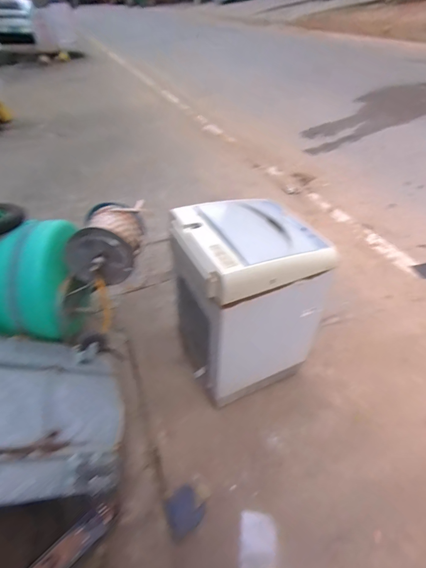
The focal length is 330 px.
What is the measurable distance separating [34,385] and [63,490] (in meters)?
0.400

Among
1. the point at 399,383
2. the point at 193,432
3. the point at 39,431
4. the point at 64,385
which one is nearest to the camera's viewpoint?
the point at 39,431

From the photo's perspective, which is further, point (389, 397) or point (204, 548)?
point (389, 397)

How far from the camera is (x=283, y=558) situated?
126.5cm

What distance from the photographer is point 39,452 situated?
3.748ft

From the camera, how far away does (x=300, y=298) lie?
1362 millimetres

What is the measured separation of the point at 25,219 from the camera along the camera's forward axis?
1503mm

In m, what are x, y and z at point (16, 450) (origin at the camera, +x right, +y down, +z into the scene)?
(-0.656, 0.555, 1.115)

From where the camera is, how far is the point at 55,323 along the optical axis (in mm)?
1506

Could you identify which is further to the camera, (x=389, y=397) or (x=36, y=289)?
(x=389, y=397)

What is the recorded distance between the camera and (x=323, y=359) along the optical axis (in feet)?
6.167

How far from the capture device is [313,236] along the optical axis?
1398 mm

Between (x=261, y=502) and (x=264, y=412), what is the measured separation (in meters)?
0.372

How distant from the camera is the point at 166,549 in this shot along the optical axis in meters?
1.225

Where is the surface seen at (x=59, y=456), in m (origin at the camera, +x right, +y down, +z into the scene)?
(-0.537, 0.599, 1.164)

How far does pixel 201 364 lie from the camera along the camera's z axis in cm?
158.6

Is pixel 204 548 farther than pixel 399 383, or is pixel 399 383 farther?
pixel 399 383

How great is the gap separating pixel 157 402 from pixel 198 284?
0.727 m

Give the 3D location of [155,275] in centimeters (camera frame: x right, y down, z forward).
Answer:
(-42.5, -6.2, 243.3)

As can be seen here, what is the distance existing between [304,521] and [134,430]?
2.568 ft

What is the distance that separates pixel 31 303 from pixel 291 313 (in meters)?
1.123

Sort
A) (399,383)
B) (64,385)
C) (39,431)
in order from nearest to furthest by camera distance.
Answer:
(39,431) → (64,385) → (399,383)

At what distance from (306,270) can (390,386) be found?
3.476 ft
